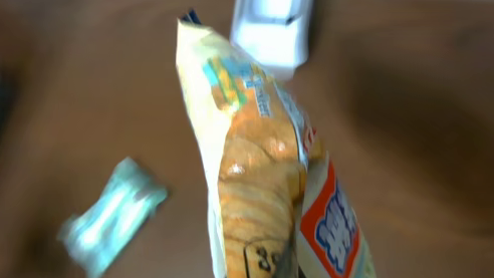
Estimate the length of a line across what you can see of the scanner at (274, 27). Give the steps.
True span ≈ 9.6 cm
Opposite edges: (232, 23), (308, 31)
Span in the image = √((308 − 232)² + (31 − 23)²) = 76 px
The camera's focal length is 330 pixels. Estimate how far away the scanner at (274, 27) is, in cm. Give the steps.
Distance from the camera = focal length × true span / span in the image = 330 × 9.6 / 76 = 41.7 cm
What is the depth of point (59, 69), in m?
0.539
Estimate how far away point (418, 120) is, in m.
0.392
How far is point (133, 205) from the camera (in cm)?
40.9
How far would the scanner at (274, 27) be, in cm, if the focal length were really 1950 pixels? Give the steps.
Distance from the camera = focal length × true span / span in the image = 1950 × 9.6 / 76 = 246.3 cm
